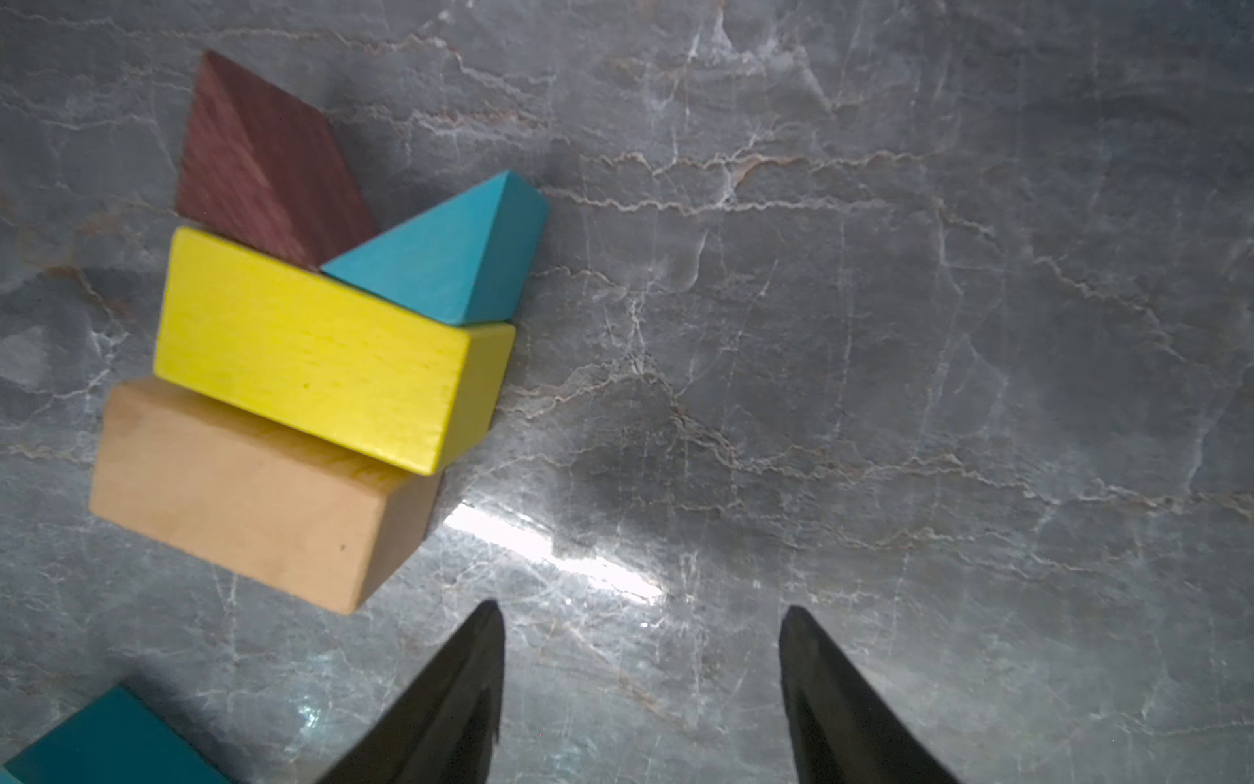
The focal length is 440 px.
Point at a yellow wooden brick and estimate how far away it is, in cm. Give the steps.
Location: (272, 338)
Edges: (301, 429), (345, 285)
Size in the image = sqrt((345 - 301)^2 + (429 - 285)^2) = 151 px
True size ≈ 2.9 cm
Depth = focal length * true size / size in the image = 440 * 2.9 / 151 = 8.5 cm
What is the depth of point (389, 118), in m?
0.107
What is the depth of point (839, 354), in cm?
11.2
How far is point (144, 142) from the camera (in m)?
0.111
